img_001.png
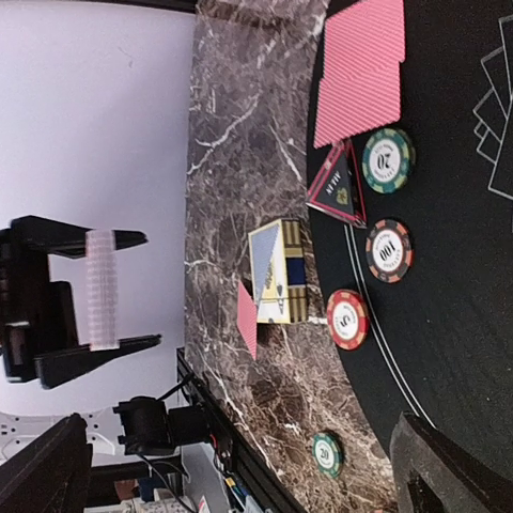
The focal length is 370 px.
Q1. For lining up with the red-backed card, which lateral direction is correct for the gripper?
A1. right

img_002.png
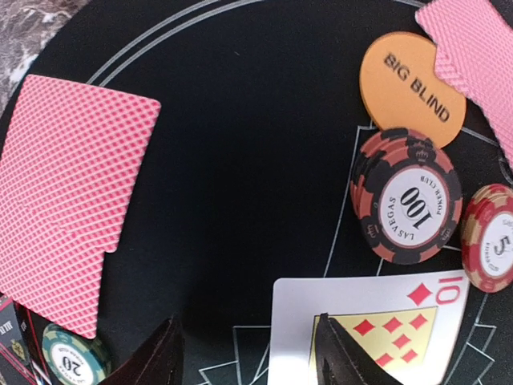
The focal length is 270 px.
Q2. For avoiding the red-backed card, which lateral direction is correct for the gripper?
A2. right

